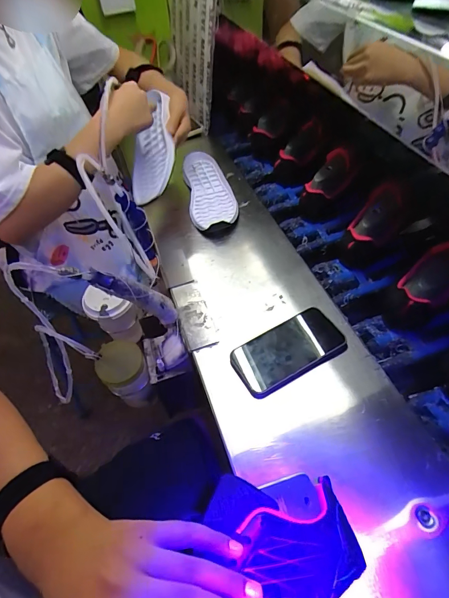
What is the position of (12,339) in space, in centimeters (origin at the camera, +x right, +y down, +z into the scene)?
(-97.5, 18.5, 163.5)

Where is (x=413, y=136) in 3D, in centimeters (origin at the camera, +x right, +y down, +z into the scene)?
(47.2, -40.5, 88.7)

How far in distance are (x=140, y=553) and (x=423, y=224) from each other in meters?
0.663

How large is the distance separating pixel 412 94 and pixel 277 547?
40.98 inches

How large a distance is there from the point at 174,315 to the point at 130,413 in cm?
90.7

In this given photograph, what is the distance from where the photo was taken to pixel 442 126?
692 millimetres

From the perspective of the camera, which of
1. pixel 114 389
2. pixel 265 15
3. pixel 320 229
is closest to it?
pixel 114 389

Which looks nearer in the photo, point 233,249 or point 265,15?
point 233,249

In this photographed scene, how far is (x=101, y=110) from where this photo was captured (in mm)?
619

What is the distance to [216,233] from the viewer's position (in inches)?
28.09

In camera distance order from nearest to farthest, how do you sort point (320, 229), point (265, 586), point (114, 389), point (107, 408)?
point (265, 586), point (114, 389), point (320, 229), point (107, 408)

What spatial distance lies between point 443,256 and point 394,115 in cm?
52.2

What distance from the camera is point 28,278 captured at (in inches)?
31.44

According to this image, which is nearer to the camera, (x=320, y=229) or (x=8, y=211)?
(x=8, y=211)

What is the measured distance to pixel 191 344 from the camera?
550mm

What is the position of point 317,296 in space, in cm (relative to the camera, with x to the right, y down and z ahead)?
(15.5, -0.4, 59.7)

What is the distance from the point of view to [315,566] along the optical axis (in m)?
0.286

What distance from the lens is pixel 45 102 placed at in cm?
63.8

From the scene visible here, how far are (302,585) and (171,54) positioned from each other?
147.7cm

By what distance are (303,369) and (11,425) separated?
1.205 feet

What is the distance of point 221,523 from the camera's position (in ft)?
0.949

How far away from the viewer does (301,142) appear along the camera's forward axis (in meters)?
0.826
